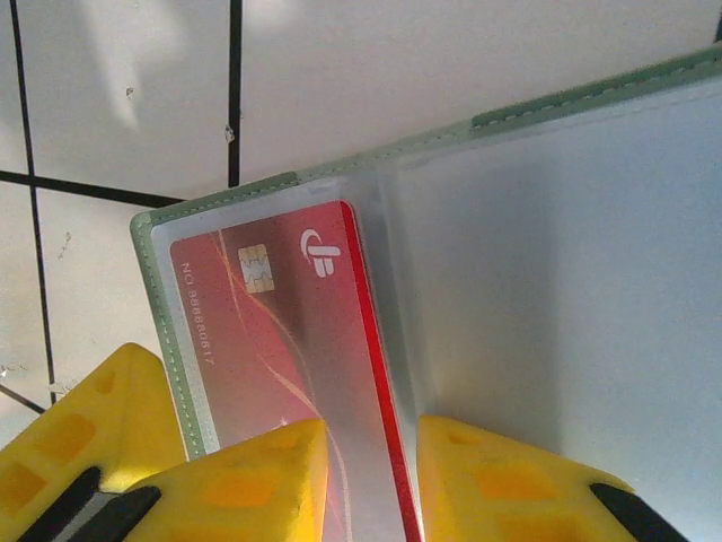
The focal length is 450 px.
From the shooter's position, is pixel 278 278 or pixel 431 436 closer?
pixel 431 436

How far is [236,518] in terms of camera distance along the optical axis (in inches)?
2.26

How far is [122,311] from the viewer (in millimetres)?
153

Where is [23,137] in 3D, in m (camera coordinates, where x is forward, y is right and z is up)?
(0.162, -0.124, 0.051)

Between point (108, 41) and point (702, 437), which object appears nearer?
point (702, 437)

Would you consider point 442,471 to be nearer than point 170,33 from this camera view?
Yes

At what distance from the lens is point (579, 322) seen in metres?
0.076

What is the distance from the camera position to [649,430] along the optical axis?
0.242 ft

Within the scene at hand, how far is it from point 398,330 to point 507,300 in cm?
2.3

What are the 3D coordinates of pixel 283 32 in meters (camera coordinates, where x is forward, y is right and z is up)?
(0.103, -0.018, 0.057)

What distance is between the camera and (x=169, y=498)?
6.1cm

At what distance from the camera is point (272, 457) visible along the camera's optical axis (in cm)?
7.3

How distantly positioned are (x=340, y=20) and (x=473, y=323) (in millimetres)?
70

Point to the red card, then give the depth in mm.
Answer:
(276, 328), 104 mm

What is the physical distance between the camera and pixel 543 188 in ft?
0.248

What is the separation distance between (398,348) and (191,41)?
0.096 metres

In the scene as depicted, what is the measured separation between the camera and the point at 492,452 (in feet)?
0.238

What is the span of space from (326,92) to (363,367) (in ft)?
0.204
